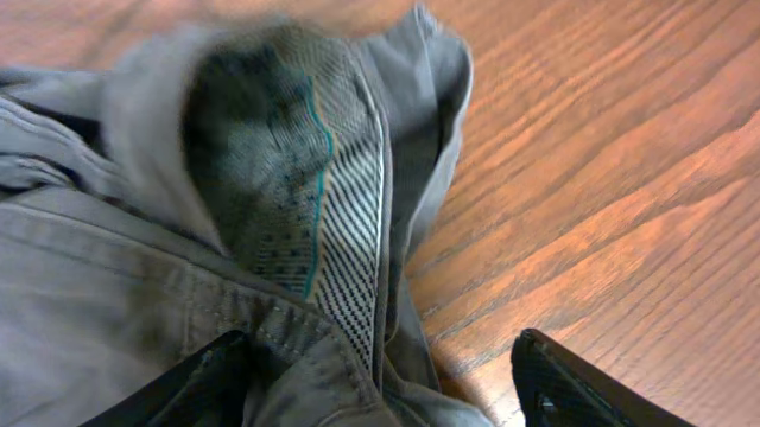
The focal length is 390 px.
left or right the grey cloth located at 226,171 - Left.
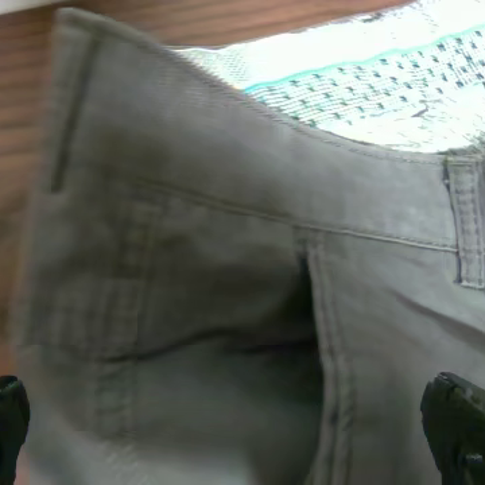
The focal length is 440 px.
left or right the grey cloth located at 279,267 - Right.
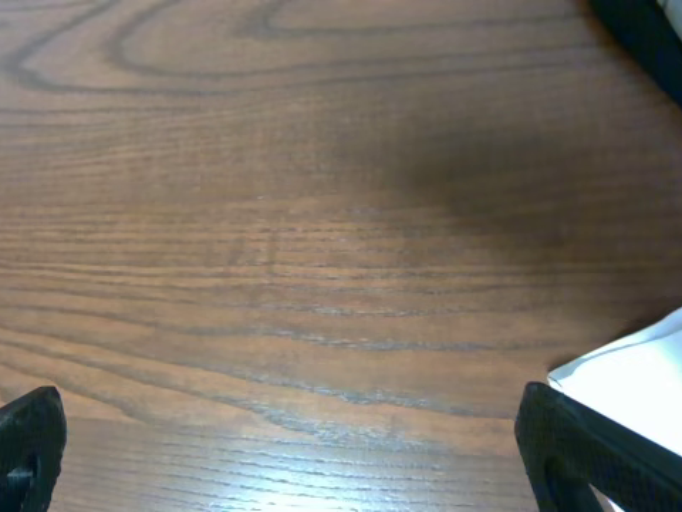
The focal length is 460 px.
left or right the navy garment located at 630,30 - Right.
